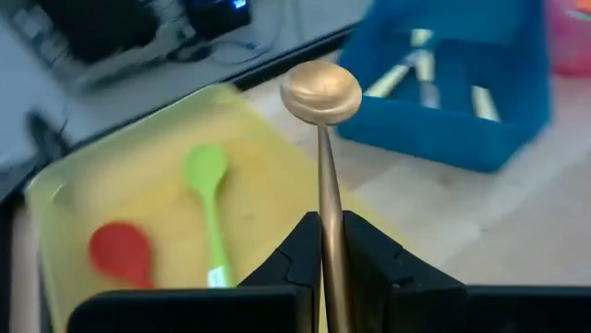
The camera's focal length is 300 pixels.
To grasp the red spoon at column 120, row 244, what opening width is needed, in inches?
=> 1.8 inches.
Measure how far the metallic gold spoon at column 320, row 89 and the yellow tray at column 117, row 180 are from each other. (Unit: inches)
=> 9.9 inches.
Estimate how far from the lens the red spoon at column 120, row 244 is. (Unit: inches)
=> 9.6 inches.
